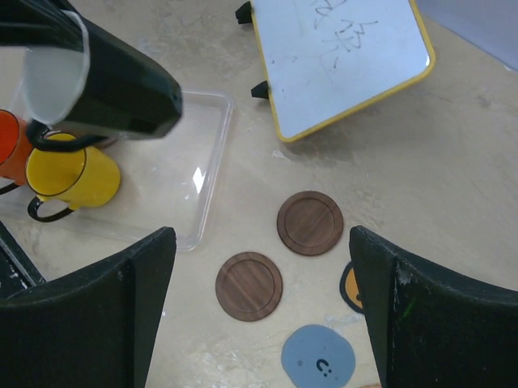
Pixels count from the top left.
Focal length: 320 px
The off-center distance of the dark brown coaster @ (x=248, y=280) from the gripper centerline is 0.019 meters left.
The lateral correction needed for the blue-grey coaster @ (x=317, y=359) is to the right.
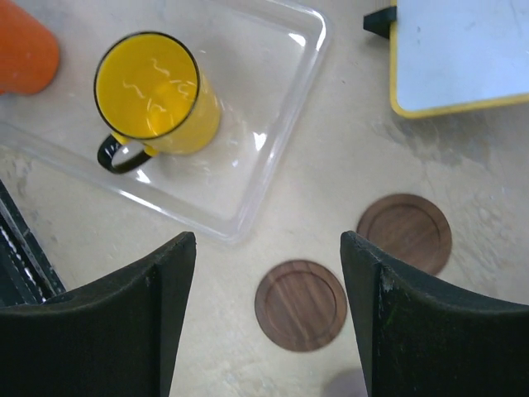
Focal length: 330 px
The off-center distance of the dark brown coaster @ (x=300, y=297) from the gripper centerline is 0.031 meters right.
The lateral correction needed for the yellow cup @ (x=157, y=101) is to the left.
